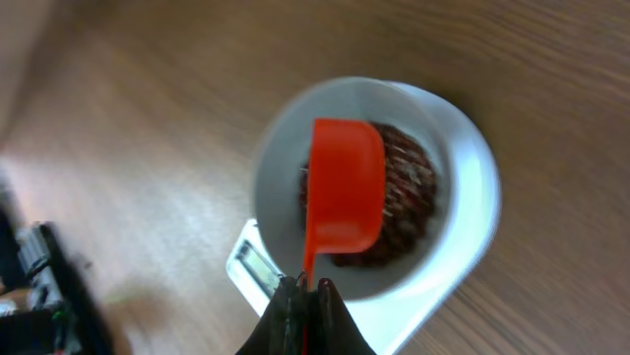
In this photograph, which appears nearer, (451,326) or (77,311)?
(451,326)

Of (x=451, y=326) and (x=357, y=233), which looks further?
(x=451, y=326)

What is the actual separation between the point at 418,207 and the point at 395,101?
0.064 metres

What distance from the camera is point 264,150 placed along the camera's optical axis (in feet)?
0.667

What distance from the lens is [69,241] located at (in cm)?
50.3

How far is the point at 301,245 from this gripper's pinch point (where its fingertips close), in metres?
0.110

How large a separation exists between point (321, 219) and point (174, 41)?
41.0 centimetres

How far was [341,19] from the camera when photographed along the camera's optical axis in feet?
0.954

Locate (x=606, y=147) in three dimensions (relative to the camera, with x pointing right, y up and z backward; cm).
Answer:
(17.1, 1.7, -18.4)

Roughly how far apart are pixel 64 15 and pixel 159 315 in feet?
2.078

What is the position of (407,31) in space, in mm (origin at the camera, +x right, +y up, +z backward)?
(77, 117, -257)

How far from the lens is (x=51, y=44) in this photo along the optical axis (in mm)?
647

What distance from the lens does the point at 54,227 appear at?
0.536 m

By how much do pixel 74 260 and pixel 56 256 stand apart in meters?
0.036

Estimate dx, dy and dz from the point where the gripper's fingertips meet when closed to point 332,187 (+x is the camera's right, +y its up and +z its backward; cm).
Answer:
(0.7, 3.1, -1.9)

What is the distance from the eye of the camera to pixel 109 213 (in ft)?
1.478

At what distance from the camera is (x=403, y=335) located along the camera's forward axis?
0.207m

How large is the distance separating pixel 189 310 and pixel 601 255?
35.2 cm

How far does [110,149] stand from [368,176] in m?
0.479

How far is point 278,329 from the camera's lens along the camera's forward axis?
0.206 ft

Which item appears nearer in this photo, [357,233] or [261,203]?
[357,233]

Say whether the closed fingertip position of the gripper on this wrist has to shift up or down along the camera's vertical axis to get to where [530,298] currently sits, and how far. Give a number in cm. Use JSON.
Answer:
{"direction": "down", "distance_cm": 3.9}

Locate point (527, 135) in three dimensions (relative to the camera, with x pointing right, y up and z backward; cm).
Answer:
(13.9, 2.7, -20.5)

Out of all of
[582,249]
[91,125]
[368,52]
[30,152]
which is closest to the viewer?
[582,249]

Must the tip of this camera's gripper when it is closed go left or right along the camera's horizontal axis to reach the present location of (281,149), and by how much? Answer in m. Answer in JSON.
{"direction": "left", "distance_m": 0.020}

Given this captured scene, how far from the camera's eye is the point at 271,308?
7.3 cm

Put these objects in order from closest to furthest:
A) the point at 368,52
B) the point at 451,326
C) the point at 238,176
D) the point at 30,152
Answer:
1. the point at 451,326
2. the point at 368,52
3. the point at 238,176
4. the point at 30,152
